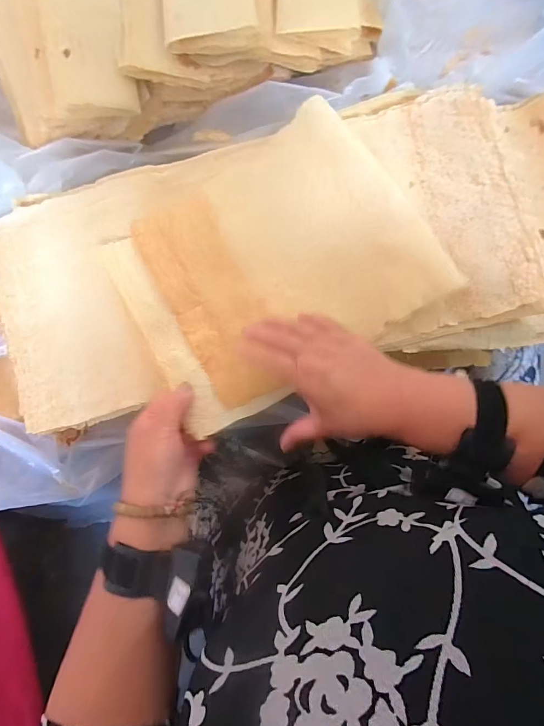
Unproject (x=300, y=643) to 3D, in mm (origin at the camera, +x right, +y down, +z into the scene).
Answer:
(17, 161, 204)

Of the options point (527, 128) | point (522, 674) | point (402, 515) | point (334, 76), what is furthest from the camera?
point (334, 76)

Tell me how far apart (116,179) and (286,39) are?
0.309m

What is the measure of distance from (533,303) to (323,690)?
0.399m

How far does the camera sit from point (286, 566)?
0.279m

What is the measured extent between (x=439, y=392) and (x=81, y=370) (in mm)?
406

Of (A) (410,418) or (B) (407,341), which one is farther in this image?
(B) (407,341)

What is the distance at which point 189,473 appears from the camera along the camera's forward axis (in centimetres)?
35.9

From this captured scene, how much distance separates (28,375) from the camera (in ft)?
1.501

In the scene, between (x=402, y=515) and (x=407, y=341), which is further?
(x=407, y=341)

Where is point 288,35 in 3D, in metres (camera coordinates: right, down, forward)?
(0.023, -0.454, 0.496)

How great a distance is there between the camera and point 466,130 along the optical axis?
0.416m

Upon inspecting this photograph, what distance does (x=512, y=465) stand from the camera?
0.274 m

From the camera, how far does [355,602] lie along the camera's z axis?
21.4 centimetres

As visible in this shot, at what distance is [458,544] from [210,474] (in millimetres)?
384

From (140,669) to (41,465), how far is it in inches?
11.84

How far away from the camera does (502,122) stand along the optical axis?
0.486m

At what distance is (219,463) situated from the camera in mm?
559

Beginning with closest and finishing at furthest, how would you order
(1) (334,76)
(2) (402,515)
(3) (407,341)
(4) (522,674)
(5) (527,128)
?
(4) (522,674) < (2) (402,515) < (3) (407,341) < (5) (527,128) < (1) (334,76)

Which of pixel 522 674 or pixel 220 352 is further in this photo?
pixel 220 352

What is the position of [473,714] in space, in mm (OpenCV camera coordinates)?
(85, 148, 150)

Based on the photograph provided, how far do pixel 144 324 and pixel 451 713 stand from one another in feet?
1.309

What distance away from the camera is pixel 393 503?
0.302 metres
